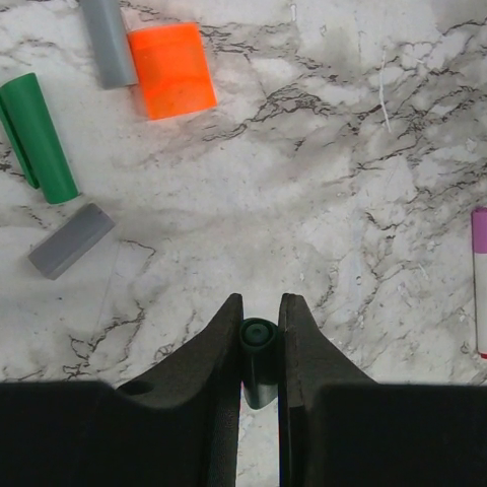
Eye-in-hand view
Pushing the green cap at x=17, y=98 from its left side in the image, would it travel toward the middle or the edge of the photo? the middle
Which way should the green cap at x=17, y=98 slide to get closer to the centre of the photo, left or right? right
